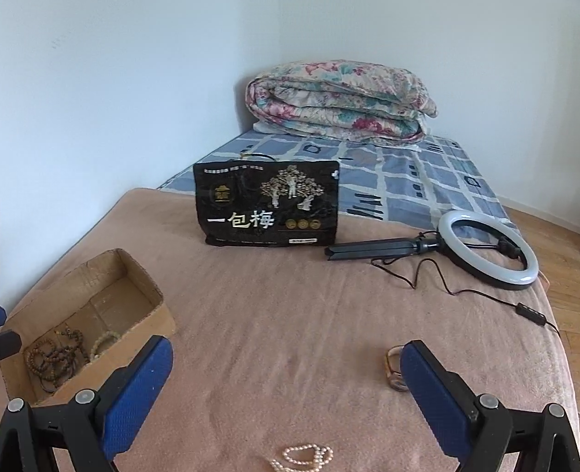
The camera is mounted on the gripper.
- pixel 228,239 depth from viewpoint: 0.49 m
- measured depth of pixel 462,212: 0.57 m
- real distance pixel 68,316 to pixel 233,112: 0.98 m
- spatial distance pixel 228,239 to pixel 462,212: 0.52 m
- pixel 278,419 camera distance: 0.25 m
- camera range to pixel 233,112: 1.07 m
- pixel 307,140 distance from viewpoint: 1.06 m
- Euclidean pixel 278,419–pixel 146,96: 0.77 m
